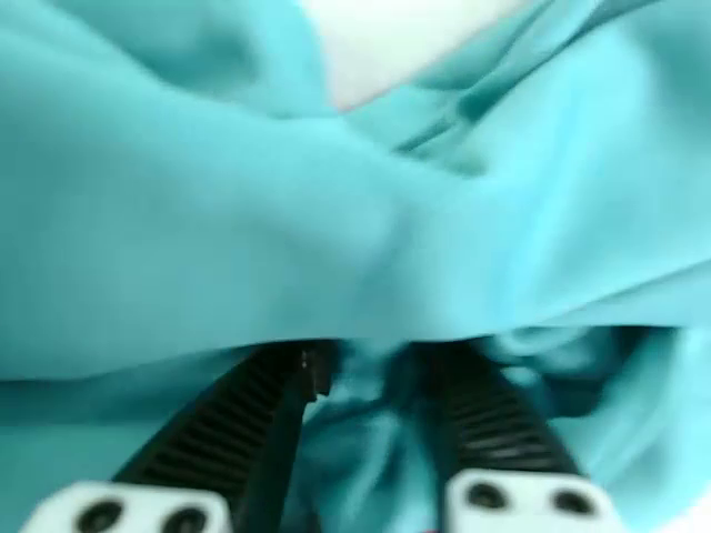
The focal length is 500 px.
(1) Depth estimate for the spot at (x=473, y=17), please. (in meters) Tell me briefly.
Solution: Its depth is about 0.109 metres.
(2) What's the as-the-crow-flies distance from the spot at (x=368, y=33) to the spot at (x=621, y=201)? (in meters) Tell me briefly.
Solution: Close to 0.065 metres.
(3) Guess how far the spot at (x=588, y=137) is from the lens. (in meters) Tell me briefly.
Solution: Somewhere near 0.105 metres.
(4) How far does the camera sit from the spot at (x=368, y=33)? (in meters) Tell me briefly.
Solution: Estimated at 0.111 metres.
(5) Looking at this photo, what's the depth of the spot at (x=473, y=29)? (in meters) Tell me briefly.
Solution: 0.110 metres, roughly.
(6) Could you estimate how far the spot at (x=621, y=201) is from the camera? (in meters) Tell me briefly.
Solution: About 0.105 metres from the camera.
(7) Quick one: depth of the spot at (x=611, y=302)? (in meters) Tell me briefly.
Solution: About 0.106 metres.
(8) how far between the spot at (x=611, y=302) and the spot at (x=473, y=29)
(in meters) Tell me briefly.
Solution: It's about 0.066 metres.
